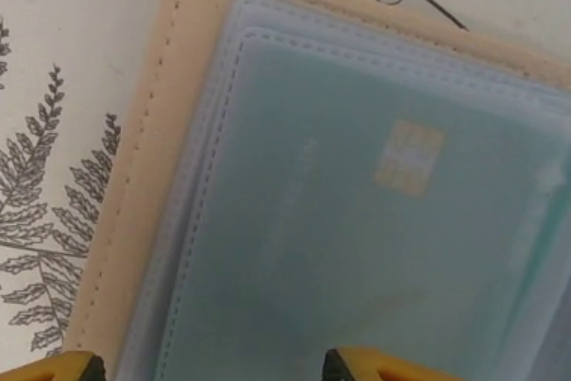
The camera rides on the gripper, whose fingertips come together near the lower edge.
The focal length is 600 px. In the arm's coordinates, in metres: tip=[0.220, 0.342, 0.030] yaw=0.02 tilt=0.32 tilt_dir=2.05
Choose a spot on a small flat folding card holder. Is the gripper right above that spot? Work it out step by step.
Small flat folding card holder: at (195, 253)
Where the gripper would land: (228, 332)
Error right in the image: about -0.006 m
Error up in the image: about 0.015 m
Image right, in the arm's axes = (cos(yaw), sin(yaw)) = (cos(0.02), sin(0.02)) = (1.000, 0.020)
Image up, in the arm's axes = (-sin(yaw), cos(yaw)) = (-0.020, 1.000)
Move = error right * image right + error up * image up = -0.006 * (1.000, 0.020) + 0.015 * (-0.020, 1.000) = (-0.006, 0.015) m
Goal = tip + move = (0.220, 0.342) + (-0.006, 0.015) = (0.214, 0.357) m
Distance to move = sqrt((-0.006)^2 + 0.015^2) = 0.016 m
Lined up (within 0.02 m)? 0.016 < 0.02, so yes
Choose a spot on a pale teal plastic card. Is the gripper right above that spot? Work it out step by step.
Pale teal plastic card: at (393, 253)
Where the gripper would land: (228, 332)
Error right in the image: about 0.028 m
Error up in the image: about 0.016 m
Image right, in the arm's axes = (cos(yaw), sin(yaw)) = (cos(0.02), sin(0.02)) = (1.000, 0.020)
Image up, in the arm's axes = (-sin(yaw), cos(yaw)) = (-0.020, 1.000)
Move = error right * image right + error up * image up = 0.028 * (1.000, 0.020) + 0.016 * (-0.020, 1.000) = (0.028, 0.017) m
Goal = tip + move = (0.220, 0.342) + (0.028, 0.017) = (0.248, 0.359) m
Distance to move = sqrt(0.028^2 + 0.017^2) = 0.033 m
Lined up (within 0.02 m)? 0.033 >= 0.02, so no
